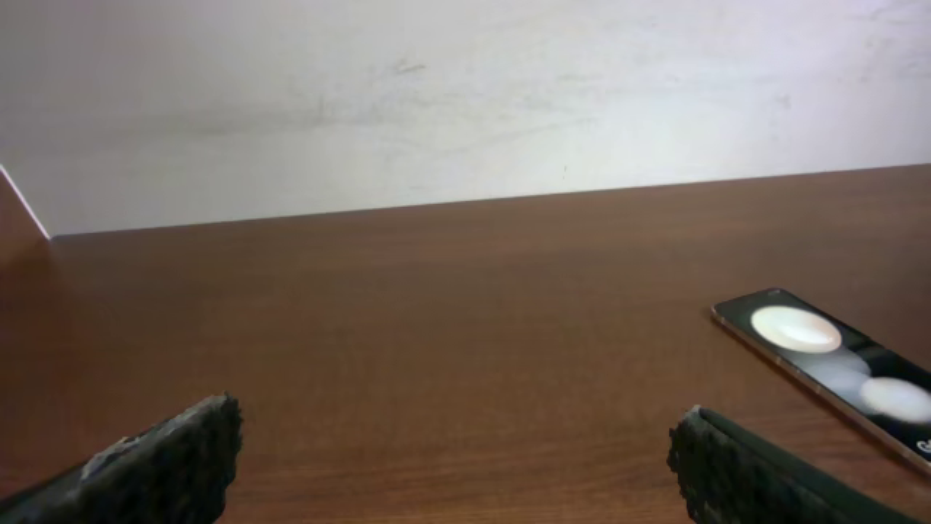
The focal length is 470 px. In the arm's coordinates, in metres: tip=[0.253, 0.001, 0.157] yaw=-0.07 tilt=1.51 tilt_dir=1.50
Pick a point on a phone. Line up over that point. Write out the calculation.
Phone: at (854, 373)
Where the gripper would land: below the picture
Gap right in the picture ≈ 0.238 m
Gap up in the picture ≈ 0.161 m
Picture right, in the arm's axes = (cos(yaw), sin(yaw)) = (cos(-0.07), sin(-0.07)) = (0.998, -0.070)
Picture up, in the arm's axes = (-sin(yaw), cos(yaw)) = (0.070, 0.998)
Move = gap right × picture right + gap up × picture up = 0.238 × (0.998, -0.070) + 0.161 × (0.070, 0.998) = (0.249, 0.144) m
Goal = tip + move = (0.253, 0.001) + (0.249, 0.144) = (0.502, 0.145) m
Length of the move = √(0.249² + 0.144²) = 0.288 m
Lined up already (within 0.02 m)? 0.288 ≥ 0.02, so no
